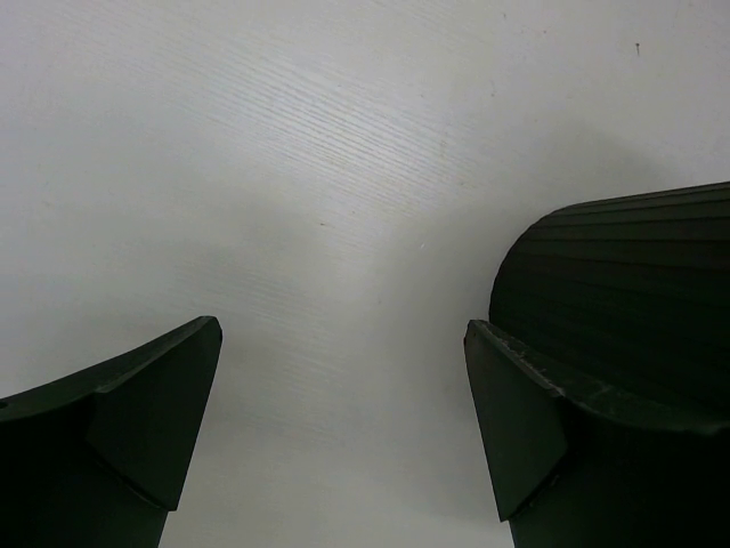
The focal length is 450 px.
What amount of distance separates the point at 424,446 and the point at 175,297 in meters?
0.23

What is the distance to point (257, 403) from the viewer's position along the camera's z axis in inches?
13.47

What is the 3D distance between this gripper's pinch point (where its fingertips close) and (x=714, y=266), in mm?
159

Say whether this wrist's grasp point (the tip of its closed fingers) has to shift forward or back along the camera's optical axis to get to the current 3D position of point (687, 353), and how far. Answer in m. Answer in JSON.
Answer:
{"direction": "forward", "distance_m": 0.035}

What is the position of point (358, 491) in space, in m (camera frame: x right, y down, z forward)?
(0.002, 0.177, 0.371)

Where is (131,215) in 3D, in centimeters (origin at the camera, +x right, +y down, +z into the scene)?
(-15.4, -4.3, 30.6)

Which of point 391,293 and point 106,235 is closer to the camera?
point 106,235

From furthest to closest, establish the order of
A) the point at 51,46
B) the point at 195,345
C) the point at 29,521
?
the point at 51,46
the point at 195,345
the point at 29,521

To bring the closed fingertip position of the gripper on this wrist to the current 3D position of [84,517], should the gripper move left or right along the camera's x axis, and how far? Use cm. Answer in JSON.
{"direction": "left", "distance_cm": 4.3}

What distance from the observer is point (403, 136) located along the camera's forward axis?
0.34 meters

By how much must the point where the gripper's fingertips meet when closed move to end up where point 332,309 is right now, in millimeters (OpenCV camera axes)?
(-13, 7, 195)

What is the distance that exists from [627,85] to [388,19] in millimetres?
213

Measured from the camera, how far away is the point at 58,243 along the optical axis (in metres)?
0.30

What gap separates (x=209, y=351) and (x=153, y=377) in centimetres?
3.9

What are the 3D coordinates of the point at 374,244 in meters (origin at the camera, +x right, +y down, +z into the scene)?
(0.014, -0.026, 0.345)

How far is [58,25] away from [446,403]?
1.273ft

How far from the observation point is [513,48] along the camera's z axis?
34.8 centimetres

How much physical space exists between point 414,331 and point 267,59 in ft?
0.75

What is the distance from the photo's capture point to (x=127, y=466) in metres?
0.09

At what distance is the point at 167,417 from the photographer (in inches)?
4.31

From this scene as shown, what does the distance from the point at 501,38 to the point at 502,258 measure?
17.2cm

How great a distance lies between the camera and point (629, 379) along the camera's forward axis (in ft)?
0.70

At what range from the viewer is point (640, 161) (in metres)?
0.39

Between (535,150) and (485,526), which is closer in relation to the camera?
(535,150)

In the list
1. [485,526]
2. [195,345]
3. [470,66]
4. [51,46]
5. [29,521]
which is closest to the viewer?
[29,521]

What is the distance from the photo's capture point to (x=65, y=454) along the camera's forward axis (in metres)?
0.07

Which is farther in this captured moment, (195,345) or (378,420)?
(378,420)
